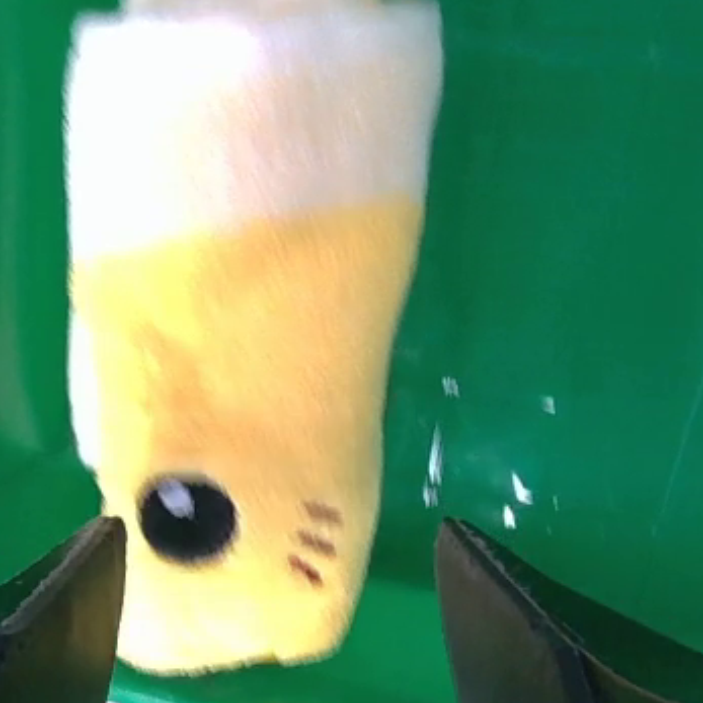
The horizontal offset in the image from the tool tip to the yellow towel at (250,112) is 4 mm to the left.
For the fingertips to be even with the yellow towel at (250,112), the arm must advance 33 mm.
